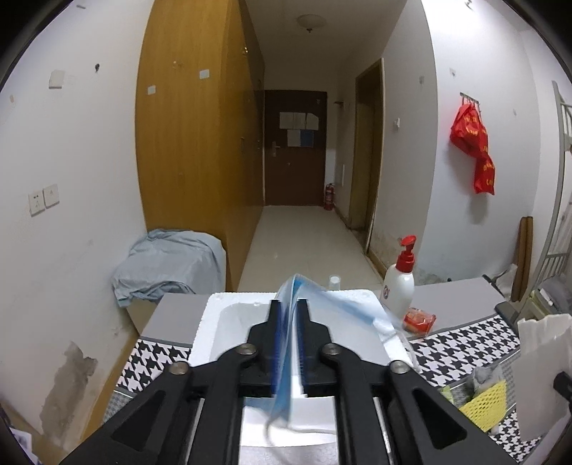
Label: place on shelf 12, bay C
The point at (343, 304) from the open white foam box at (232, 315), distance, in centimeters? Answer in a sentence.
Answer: The distance is about 11.5 cm.
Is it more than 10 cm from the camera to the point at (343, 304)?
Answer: Yes
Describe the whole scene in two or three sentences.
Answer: A gripper reaches over a table with a black and white checkered pattern, where a white box sits among a bottle and other small items. Behind the table, a hallway runs past a tall wooden cabinet to a dark brown door. The walls are white, and a red bag hangs on the right.
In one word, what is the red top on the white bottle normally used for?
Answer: Dispensing
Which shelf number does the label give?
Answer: Shelf 12
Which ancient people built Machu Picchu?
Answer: The Inca
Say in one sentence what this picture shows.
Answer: A dark gripper holds something thin and pale blue-white over an open white box, with a room and a hallway behind it.
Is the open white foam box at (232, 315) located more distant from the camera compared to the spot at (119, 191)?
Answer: No
